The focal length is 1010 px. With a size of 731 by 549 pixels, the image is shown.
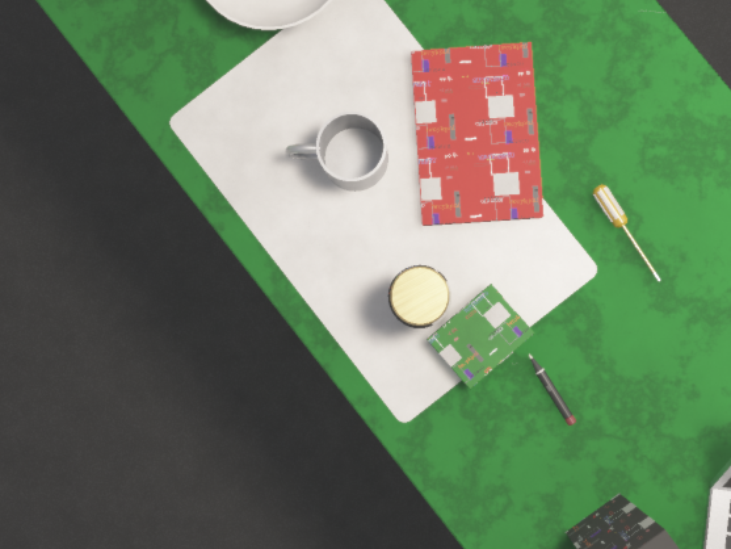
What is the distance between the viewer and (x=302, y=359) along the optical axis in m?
1.90

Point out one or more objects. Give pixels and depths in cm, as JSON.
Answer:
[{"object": "mug", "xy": [348, 151], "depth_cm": 113.1}, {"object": "screwdriver", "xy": [617, 217], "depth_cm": 110.1}, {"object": "pen", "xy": [553, 393], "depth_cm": 110.0}]

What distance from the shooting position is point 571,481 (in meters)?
1.10

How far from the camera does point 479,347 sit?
42.84 inches

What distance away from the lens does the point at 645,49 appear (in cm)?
112.7

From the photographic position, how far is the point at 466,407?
43.87 inches

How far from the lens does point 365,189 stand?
1132 mm

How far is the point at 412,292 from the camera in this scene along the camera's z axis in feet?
3.30

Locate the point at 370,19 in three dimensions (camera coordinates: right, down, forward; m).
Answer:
(0.006, -0.288, 1.143)

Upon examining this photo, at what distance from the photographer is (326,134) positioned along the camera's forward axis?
1.09m

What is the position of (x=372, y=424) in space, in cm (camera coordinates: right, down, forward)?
(0.7, 16.6, 111.8)
